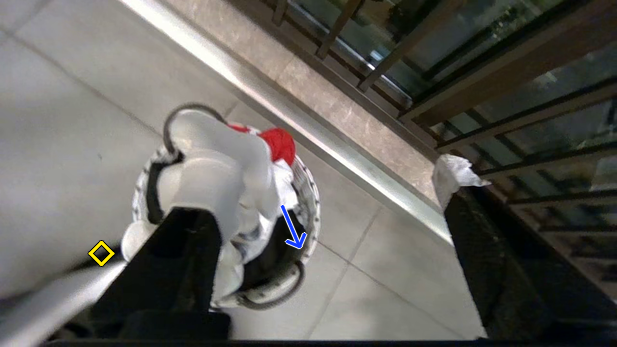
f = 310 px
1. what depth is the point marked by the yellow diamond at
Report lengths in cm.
74
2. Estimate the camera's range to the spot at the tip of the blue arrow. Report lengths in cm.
57
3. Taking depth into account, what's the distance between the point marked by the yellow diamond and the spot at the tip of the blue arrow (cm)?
52
